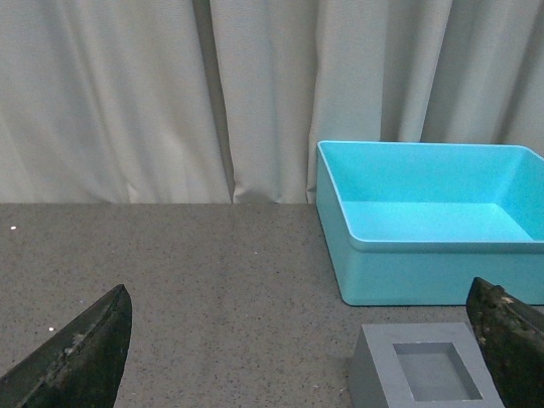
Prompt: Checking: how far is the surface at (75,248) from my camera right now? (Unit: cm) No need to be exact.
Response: 52

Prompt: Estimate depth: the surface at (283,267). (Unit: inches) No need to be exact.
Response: 20

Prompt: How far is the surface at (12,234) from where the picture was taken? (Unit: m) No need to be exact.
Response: 0.54

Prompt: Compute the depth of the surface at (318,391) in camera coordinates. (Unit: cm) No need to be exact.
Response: 37

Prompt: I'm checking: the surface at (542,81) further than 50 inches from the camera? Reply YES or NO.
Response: NO.

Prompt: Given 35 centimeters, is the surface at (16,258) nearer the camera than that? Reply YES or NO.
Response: NO.

